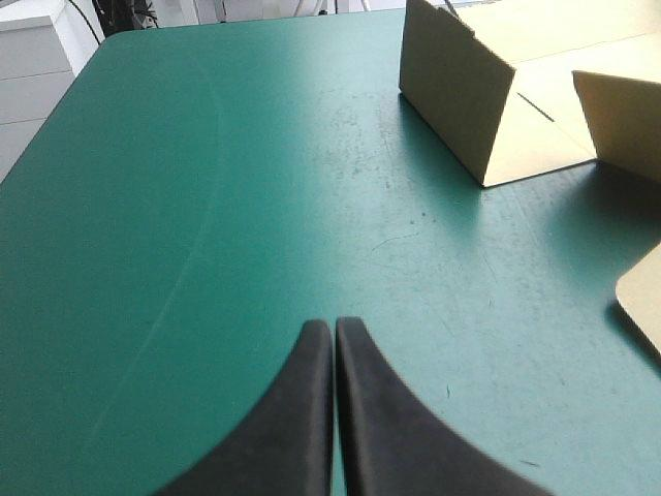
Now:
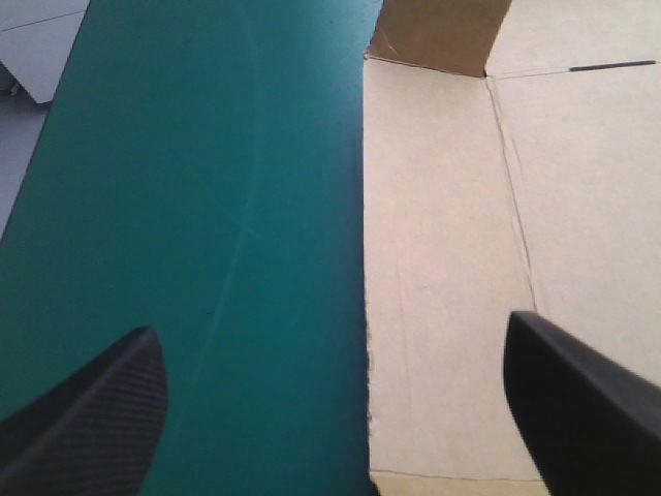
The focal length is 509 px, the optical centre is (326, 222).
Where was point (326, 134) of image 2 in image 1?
[277, 185]
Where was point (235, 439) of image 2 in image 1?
[159, 439]
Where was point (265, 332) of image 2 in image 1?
[202, 341]
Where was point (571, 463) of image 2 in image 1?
on the gripper
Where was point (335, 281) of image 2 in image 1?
[274, 298]
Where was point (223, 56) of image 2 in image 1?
[190, 125]
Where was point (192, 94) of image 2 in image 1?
[158, 151]
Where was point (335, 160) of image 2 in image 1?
[283, 204]
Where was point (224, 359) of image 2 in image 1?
[157, 365]
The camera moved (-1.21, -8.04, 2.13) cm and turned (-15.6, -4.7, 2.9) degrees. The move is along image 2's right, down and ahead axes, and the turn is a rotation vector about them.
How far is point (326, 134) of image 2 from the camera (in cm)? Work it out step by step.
Match in image 1: (277, 185)
Lens distortion: small
Without the rotation = (277, 185) rotated by (15.6, 4.7, -2.9) degrees = (312, 41)
Shift in y = 41 - 134 = -93 px
Pixels from centre = 41 - 222 = -181 px
Depth = (focal length · move down - pixels from centre · move ahead) / shift = (509 · (-8.04) - (-181) · 2.13) / (-93) = (-4092.36 - (-385.53)) / (-93) = -3706.83 / (-93) = 39.9 cm
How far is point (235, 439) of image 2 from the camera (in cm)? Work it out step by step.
Match in image 1: (159, 439)
Lens distortion: small
Without the rotation = (159, 439) rotated by (15.6, 4.7, -2.9) degrees = (221, 292)
Shift in y = 292 - 439 = -147 px
Pixels from centre = 292 - 222 = 70 px
Depth = (focal length · move down - pixels from centre · move ahead) / shift = (509 · (-8.04) - 70 · 2.13) / (-147) = (-4092.36 - 149.1) / (-147) = -4241.46 / (-147) = 28.9 cm
